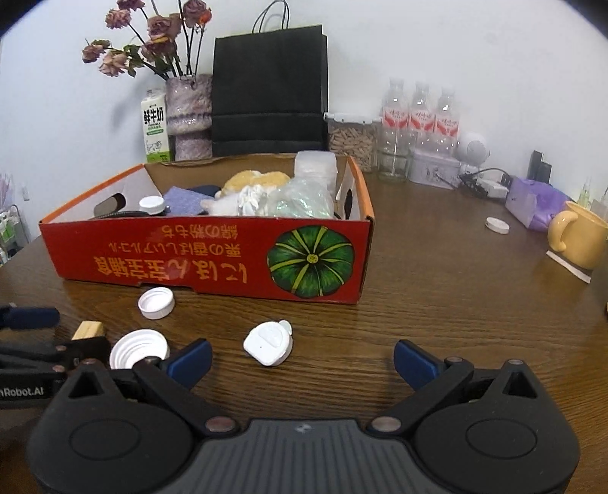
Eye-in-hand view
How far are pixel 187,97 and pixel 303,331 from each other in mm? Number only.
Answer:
628
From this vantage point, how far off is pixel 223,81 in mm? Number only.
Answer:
513
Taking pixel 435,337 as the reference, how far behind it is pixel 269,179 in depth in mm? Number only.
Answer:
114
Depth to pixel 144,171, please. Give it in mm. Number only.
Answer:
387
